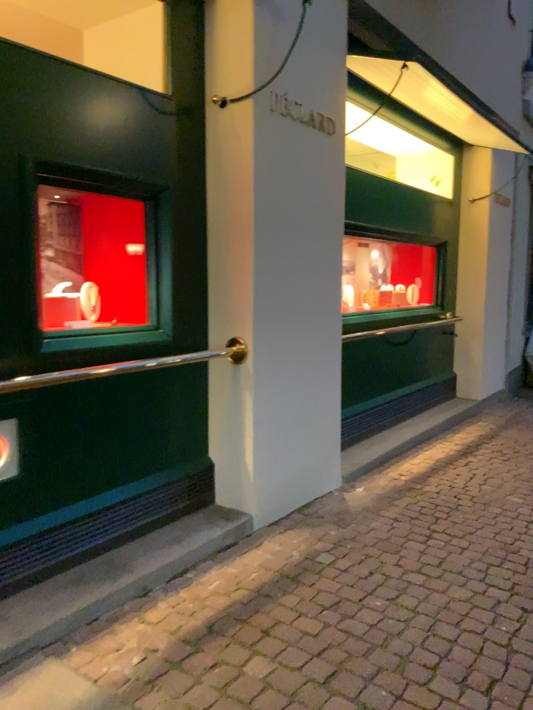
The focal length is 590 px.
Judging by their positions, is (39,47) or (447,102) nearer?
(39,47)

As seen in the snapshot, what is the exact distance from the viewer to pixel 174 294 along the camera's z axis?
310cm

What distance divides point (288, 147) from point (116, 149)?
1.04 m

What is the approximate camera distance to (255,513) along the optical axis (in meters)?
3.24

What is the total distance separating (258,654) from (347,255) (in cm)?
323

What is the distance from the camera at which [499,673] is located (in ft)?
6.88

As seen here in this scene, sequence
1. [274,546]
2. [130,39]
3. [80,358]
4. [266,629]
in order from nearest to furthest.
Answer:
[266,629] → [80,358] → [274,546] → [130,39]

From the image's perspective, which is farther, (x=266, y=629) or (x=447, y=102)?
(x=447, y=102)

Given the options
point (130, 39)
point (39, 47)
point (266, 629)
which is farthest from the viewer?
point (39, 47)

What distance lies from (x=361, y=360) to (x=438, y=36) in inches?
107

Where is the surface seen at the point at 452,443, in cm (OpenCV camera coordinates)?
(156, 81, 493)

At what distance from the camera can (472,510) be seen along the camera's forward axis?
11.8ft

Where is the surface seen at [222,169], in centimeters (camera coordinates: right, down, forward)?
(-23, -94, 310)

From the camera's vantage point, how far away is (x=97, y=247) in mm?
3213

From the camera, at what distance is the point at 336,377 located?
375cm

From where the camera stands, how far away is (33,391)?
2.40m

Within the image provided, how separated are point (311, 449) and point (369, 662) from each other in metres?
1.64

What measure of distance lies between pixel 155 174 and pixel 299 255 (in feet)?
3.22

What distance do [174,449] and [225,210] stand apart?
4.23 feet

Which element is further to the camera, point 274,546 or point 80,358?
point 274,546

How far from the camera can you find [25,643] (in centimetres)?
208

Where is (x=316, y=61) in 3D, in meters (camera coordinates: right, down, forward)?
(0.29, -1.65, 3.39)

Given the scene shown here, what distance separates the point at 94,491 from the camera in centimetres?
270
